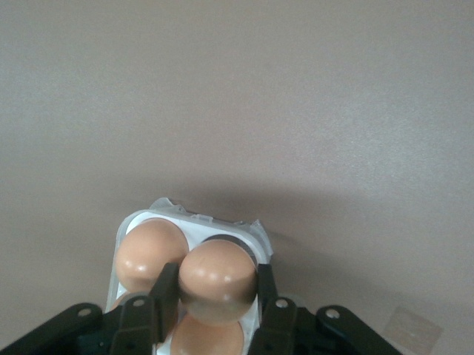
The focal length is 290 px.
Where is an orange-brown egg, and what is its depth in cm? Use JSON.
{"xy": [195, 338], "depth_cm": 15.0}
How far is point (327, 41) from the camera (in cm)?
19.3
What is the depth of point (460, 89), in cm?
17.6
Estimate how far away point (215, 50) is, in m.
0.21
